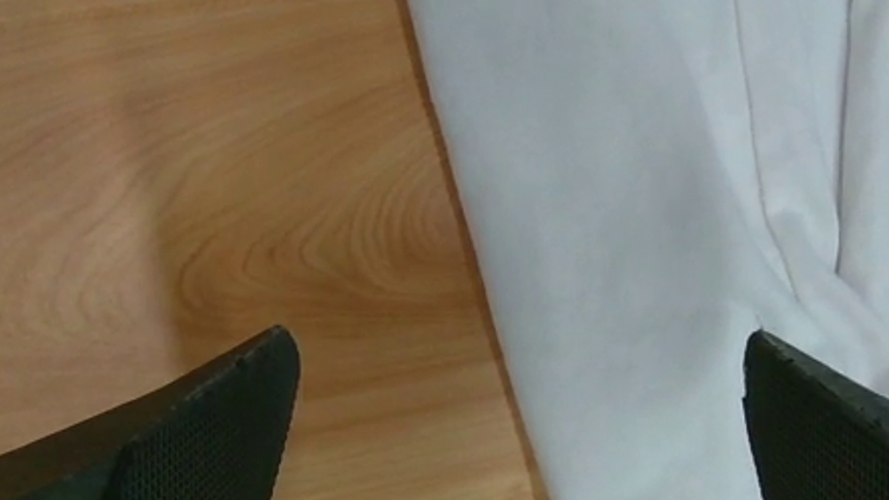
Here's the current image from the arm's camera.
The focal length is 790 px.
how much left or right till im lined up with the white cloth seen at (x=787, y=37)
Tell me briefly. Taken left-right from the claw, the white cloth seen at (x=787, y=37) is located 2.9 inches right.
Determine if the end effector, advanced 6 inches along its pointing direction, would still be short of the white cloth seen at (x=787, y=37). No
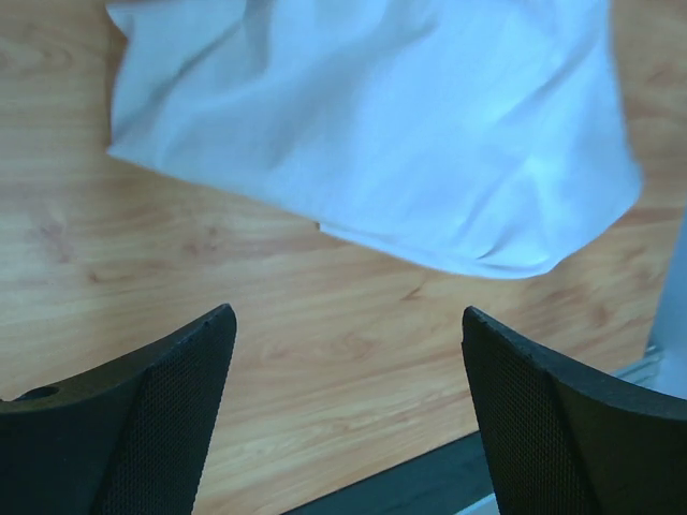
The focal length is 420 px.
how much left or right till im lined up with the white cloth seen at (x=447, y=133)
Tell me briefly. Taken left-right from the claw, the white cloth seen at (x=447, y=133) is located 3.2 inches right.
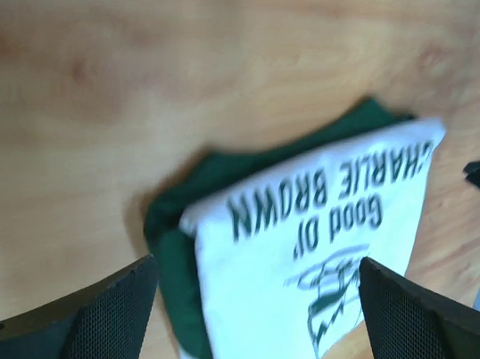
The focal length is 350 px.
how much left or right till im lined up with the white cloth seen at (x=284, y=238)
Tell me briefly. Taken left-right from the claw, the white cloth seen at (x=284, y=238) is located 0.8 inches right.
